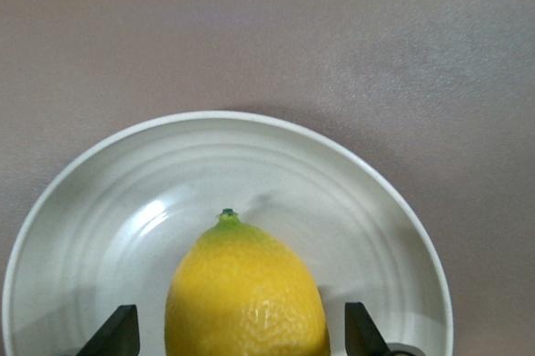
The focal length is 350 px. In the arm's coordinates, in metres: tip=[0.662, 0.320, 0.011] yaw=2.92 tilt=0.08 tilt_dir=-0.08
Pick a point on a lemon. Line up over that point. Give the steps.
Lemon: pixel (245, 315)
Going straight down, the gripper lands at: (242, 308)
Gap right in the picture ≈ 0.008 m
Gap up in the picture ≈ 0.021 m
Picture right, in the arm's axes = (cos(yaw), sin(yaw)) = (cos(2.92), sin(2.92)) = (-0.976, 0.220)
Picture up, in the arm's axes = (-sin(yaw), cos(yaw)) = (-0.220, -0.976)
Move = gap right × picture right + gap up × picture up = 0.008 × (-0.976, 0.220) + 0.021 × (-0.220, -0.976) = (-0.012, -0.019) m
Target = tip + move = (0.662, 0.320) + (-0.012, -0.019) = (0.650, 0.301) m
Distance to move = √((-0.012)² + (-0.019)²) = 0.022 m
Lined up before the move (within 0.02 m)? 0.022 ≥ 0.02, so no
